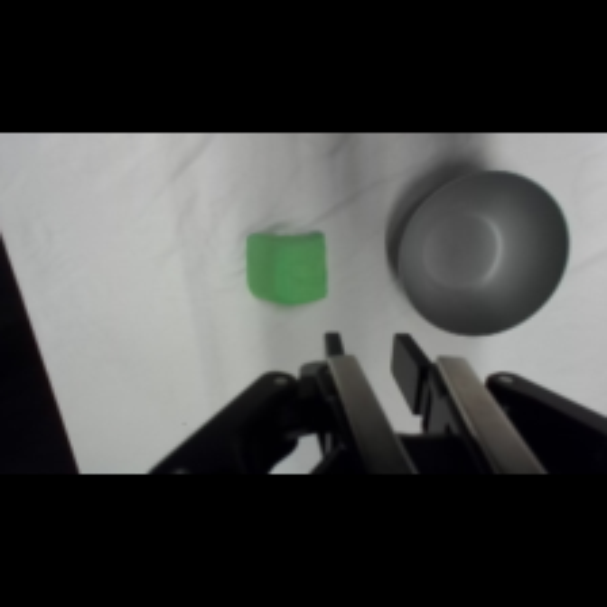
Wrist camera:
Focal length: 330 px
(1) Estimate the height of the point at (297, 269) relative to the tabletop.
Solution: 38 millimetres
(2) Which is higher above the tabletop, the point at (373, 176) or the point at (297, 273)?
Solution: the point at (297, 273)
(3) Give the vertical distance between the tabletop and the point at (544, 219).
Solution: 45 millimetres
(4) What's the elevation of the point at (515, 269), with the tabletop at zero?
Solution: 21 millimetres
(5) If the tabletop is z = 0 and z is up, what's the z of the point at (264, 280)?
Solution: 35 millimetres
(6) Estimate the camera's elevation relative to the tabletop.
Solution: 421 millimetres
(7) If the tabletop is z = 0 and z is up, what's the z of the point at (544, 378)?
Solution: 0 millimetres
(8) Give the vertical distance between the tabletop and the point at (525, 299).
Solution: 45 millimetres
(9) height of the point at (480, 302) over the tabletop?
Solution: 19 millimetres
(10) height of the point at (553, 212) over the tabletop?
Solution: 54 millimetres
